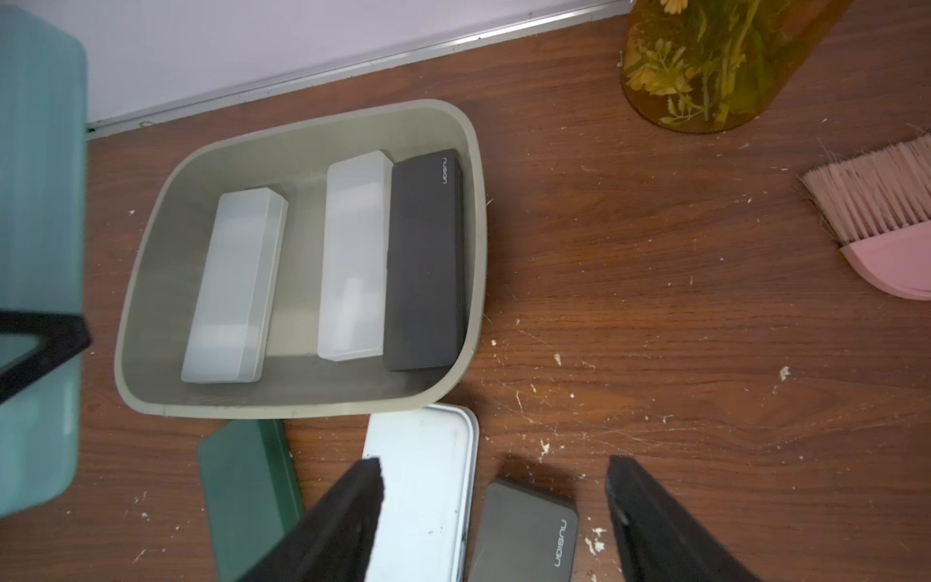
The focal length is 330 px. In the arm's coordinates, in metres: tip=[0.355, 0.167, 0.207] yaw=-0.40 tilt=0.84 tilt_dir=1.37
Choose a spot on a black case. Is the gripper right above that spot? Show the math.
Black case: pixel (425, 262)
Spot straight below the gripper: (528, 441)
Error right in the image: about -0.082 m
Error up in the image: about 0.141 m
Image right, in the arm's axes = (cos(yaw), sin(yaw)) = (cos(-0.40), sin(-0.40)) = (0.921, -0.389)
Image up, in the arm's axes = (-sin(yaw), cos(yaw)) = (0.389, 0.921)
Move = error right * image right + error up * image up = -0.082 * (0.921, -0.389) + 0.141 * (0.389, 0.921) = (-0.021, 0.162) m
New position = tip + move = (0.355, 0.167) + (-0.021, 0.162) = (0.334, 0.329) m
Distance to move = sqrt((-0.021)^2 + 0.162^2) = 0.163 m
Lined up (within 0.02 m)? 0.163 >= 0.02, so no
